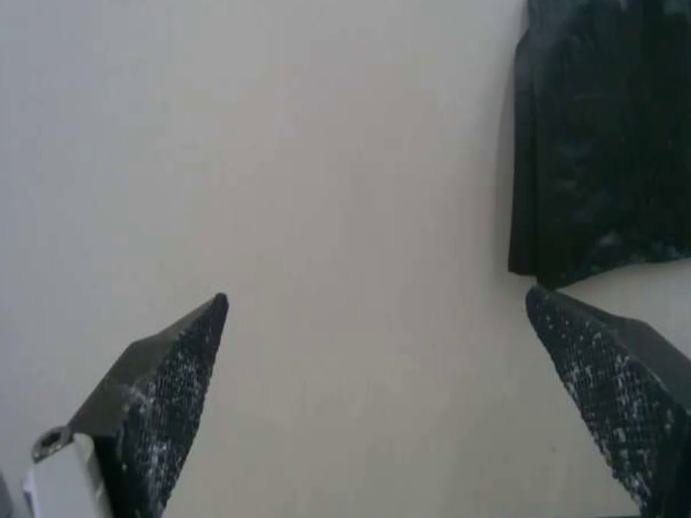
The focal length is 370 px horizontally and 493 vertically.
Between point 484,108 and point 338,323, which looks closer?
point 484,108

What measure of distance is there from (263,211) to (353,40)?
202mm

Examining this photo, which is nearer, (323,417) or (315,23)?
(315,23)

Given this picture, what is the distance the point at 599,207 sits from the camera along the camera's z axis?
18.40 inches

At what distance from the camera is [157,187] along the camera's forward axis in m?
0.50

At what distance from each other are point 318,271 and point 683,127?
0.48 meters

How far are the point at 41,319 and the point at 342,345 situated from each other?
0.47m

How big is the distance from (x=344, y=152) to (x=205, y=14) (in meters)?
0.21

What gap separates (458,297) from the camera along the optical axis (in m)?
0.54

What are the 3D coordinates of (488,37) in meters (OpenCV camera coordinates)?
(0.173, -0.200, 0.445)

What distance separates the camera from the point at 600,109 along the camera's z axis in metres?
0.44

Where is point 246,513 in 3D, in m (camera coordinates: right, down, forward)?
(-0.179, 0.349, 0.662)

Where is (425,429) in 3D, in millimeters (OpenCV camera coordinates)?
(132, 212, 603)

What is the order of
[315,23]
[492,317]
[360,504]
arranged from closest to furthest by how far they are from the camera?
[315,23] → [492,317] → [360,504]

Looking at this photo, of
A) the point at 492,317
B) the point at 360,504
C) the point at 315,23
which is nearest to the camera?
the point at 315,23

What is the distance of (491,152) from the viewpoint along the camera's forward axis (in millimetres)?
484

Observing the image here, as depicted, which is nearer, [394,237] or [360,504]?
[394,237]

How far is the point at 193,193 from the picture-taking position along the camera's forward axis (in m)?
0.51

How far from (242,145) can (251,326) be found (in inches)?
7.97

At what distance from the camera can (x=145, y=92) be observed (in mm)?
470

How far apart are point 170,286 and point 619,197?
62.1 centimetres

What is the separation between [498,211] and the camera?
0.51 meters

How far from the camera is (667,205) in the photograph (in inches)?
18.82
